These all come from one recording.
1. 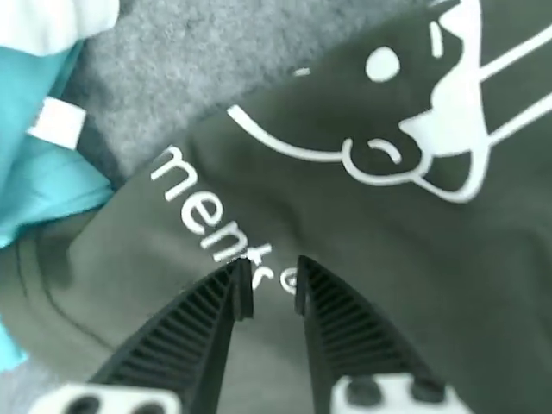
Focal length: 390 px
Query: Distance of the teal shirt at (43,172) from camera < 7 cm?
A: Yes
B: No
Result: B
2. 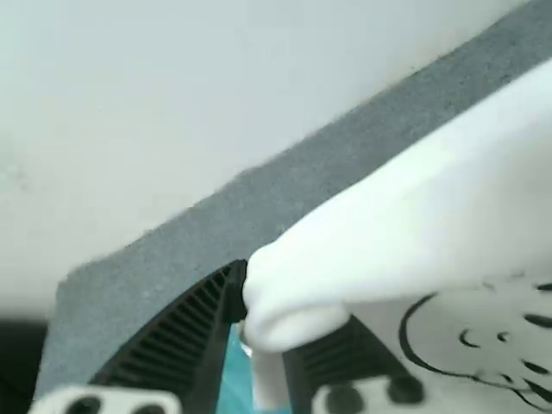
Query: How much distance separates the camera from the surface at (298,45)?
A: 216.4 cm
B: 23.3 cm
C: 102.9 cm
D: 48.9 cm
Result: D
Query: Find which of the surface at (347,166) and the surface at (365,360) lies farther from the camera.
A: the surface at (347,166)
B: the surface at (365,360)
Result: A
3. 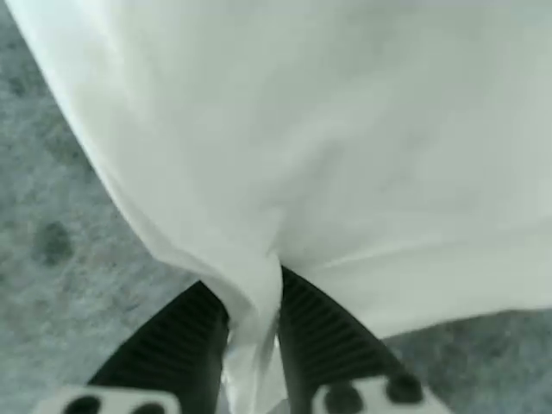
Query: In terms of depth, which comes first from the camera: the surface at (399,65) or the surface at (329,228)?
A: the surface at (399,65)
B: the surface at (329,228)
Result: A
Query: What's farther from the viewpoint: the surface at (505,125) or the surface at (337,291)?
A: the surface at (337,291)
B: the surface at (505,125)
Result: A
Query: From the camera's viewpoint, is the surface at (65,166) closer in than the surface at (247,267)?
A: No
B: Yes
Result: B
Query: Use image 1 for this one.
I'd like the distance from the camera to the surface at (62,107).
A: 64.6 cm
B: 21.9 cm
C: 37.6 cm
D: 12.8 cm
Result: D
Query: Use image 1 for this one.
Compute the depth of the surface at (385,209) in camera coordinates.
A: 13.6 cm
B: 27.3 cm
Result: A
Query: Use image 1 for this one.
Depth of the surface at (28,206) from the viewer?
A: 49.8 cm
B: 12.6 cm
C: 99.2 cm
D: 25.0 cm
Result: B
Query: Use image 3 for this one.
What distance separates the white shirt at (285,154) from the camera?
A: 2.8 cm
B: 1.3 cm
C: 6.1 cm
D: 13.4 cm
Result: D
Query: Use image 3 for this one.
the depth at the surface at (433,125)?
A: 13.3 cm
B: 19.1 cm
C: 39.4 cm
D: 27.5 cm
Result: A
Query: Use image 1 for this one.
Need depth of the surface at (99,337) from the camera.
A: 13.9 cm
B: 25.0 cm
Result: A
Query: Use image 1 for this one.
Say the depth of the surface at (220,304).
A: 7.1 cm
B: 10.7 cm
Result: B
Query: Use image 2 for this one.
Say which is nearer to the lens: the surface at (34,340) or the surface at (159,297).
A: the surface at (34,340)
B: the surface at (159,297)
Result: B
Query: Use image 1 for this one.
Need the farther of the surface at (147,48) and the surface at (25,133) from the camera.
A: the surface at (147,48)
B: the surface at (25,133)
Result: A
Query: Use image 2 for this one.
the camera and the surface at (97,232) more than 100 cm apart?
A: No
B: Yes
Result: A
